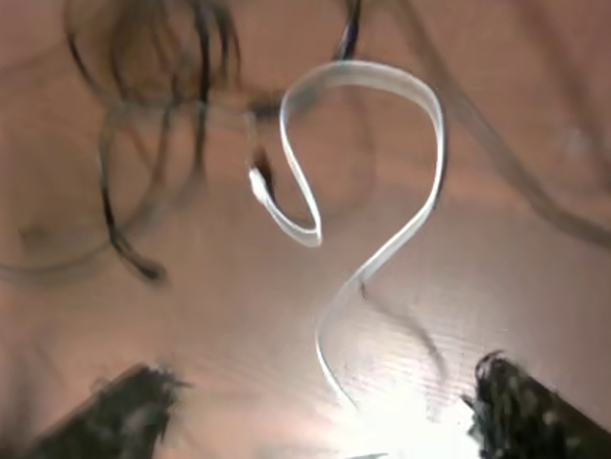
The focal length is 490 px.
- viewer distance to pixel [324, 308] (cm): 35
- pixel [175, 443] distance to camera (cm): 43
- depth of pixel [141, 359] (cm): 45
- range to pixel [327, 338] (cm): 35
